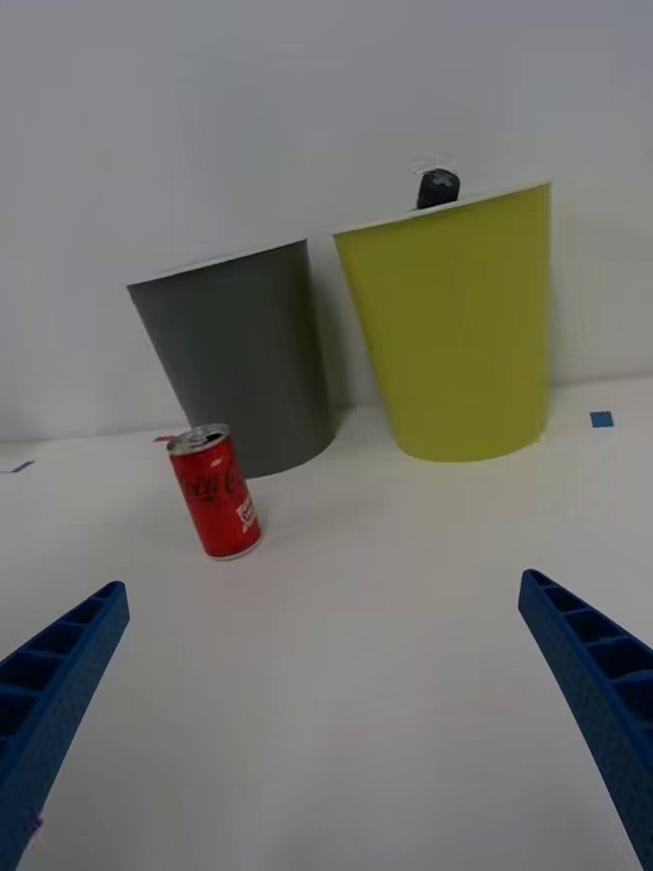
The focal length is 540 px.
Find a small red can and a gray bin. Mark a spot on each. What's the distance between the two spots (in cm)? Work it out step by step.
Small red can: at (207, 470), depth ≈ 41.4 cm
Gray bin: at (250, 346), depth ≈ 52.1 cm
Gap across the image ≈ 11.6 cm
Depth gap = 52.1 - 41.4 = 10.7 cm
Total distance = √(gap across the image² + depth gap²) = √(11.6² + 10.7²) = 15.8 cm
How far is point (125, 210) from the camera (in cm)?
68.7
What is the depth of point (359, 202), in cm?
60.1
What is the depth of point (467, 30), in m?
0.500
